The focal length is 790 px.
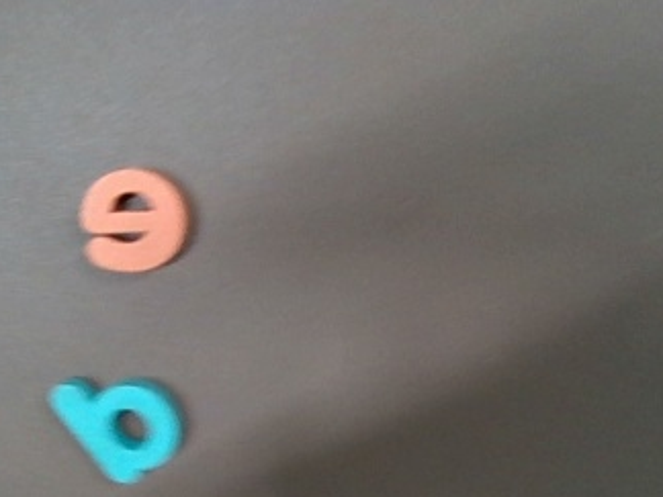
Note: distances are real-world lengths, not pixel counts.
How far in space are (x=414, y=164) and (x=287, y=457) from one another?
0.279 feet

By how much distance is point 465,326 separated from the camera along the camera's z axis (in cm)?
21.1

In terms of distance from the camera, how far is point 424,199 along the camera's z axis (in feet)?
0.681

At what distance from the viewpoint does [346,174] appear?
0.677ft

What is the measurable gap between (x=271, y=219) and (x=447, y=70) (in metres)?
0.057

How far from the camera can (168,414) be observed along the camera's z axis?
20.3 cm

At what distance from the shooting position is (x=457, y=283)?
0.210 metres

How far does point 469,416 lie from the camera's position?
21.4 cm

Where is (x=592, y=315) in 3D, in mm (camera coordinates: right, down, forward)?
(69, 18, 212)

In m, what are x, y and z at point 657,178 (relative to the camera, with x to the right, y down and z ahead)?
(0.083, -0.017, 0.209)

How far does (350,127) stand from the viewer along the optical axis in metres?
0.205

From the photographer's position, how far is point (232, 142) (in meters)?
0.204

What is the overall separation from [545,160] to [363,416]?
0.082m

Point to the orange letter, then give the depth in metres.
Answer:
(136, 221), 0.197 metres

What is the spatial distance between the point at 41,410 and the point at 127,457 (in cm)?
2.8
